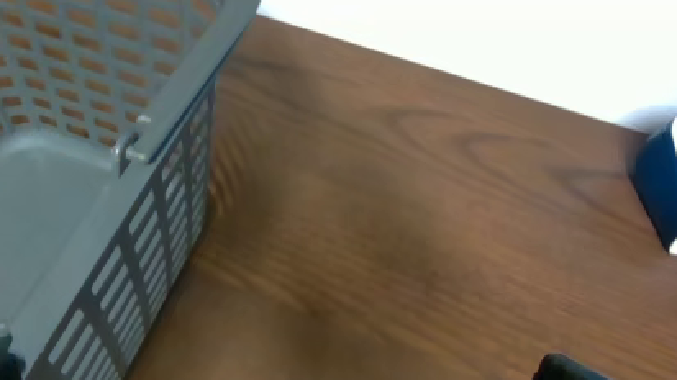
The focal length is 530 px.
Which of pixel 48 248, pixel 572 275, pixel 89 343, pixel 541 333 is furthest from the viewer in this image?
pixel 572 275

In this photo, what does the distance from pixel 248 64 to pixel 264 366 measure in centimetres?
36.0

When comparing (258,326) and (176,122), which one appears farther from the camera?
(258,326)

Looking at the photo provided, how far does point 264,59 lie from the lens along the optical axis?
2.119 feet

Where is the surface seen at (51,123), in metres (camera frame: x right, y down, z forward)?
(-0.289, -0.067, 0.504)

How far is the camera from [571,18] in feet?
1.90

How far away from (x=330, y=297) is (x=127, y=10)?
297mm

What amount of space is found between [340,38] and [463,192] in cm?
25.6

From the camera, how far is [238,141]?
57.3 centimetres

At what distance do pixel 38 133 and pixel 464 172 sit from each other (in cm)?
44.8

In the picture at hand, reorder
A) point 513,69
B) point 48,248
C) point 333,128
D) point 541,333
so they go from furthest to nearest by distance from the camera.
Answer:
1. point 513,69
2. point 333,128
3. point 541,333
4. point 48,248

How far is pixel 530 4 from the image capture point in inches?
22.87

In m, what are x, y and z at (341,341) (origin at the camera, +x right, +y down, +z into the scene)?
(0.001, 0.133, 0.471)

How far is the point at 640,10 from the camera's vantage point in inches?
21.84

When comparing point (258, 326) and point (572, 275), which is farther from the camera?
point (572, 275)

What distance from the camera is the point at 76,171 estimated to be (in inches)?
20.02

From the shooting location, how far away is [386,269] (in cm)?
51.5

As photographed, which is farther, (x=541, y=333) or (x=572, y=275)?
(x=572, y=275)

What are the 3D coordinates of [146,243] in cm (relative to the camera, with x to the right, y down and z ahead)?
(-11.1, 3.1, 29.5)

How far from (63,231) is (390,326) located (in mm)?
316

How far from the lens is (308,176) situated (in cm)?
56.1

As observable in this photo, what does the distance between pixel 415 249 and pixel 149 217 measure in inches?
12.23

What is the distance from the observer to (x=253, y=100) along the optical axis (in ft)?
2.00
